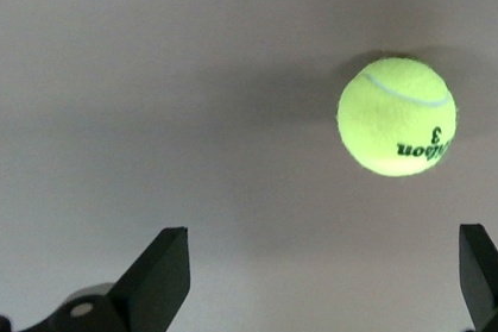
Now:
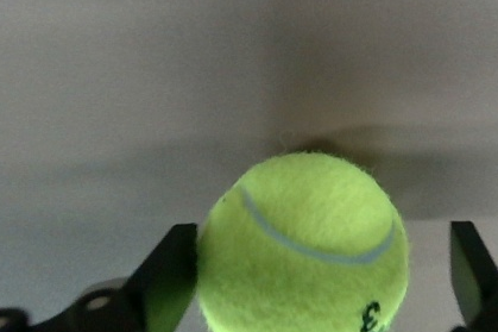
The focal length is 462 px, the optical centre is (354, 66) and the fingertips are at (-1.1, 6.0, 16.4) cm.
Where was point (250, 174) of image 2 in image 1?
[368, 65]
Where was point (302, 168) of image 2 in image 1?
[397, 62]
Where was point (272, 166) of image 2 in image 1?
[381, 61]
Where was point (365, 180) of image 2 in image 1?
[431, 69]
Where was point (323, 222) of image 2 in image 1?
[411, 85]
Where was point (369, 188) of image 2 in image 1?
[434, 73]
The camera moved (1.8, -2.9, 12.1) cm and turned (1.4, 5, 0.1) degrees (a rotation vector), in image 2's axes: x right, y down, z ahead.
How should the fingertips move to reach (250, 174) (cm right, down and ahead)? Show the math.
Same point in image 1: (368, 65)
Lens distortion: small
With the camera's turn undone = (368, 65) rotated by (-1.4, -5, -0.1) degrees = (328, 76)
Disparity in y = 76 − 174 = -98 px
Pixels from centre = 76 − 66 = 10 px
Depth = (focal length × move down − pixels from centre × move ahead) ÷ disparity = (462 × (-2.9) − 10 × 12.1) ÷ (-98) = (-1339.8 − 121) ÷ (-98) = -1460.8 ÷ (-98) = 14.9 cm
Right of the camera = (x − centre x) × depth ÷ focal length = (250 − 354) × 14.9 ÷ 462 = -3.4 cm
Down from the camera = (y − centre y) × depth ÷ focal length = (174 − 66) × 14.9 ÷ 462 = 3.5 cm
Offset = (right, down, depth) − fingertips = (-3.4, 3.5, 14.9) − (-1.1, 6.0, 16.4) = (-2.3, -2.5, -1.5) cm
Is that point where the fingertips would close? no
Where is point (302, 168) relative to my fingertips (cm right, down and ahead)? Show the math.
Same point in image 1: (397, 62)
Lens distortion: small
With the camera's turn undone = (397, 62) rotated by (-1.4, -5, -0.1) degrees = (357, 73)
Disparity in y = 73 − 168 = -95 px
Pixels from centre = 73 − 66 = 7 px
Depth = (focal length × move down − pixels from centre × move ahead) ÷ disparity = (462 × (-2.9) − 7 × 12.1) ÷ (-95) = (-1339.8 − 84.7) ÷ (-95) = -1424.5 ÷ (-95) = 15.0 cm
Right of the camera = (x − centre x) × depth ÷ focal length = (302 − 354) × 15.0 ÷ 462 = -1.7 cm
Down from the camera = (y − centre y) × depth ÷ focal length = (168 − 66) × 15.0 ÷ 462 = 3.3 cm
Offset = (right, down, depth) − fingertips = (-1.7, 3.3, 15.0) − (-1.1, 6.0, 16.4) = (-0.6, -2.7, -1.4) cm
Is that point where the fingertips would close? no
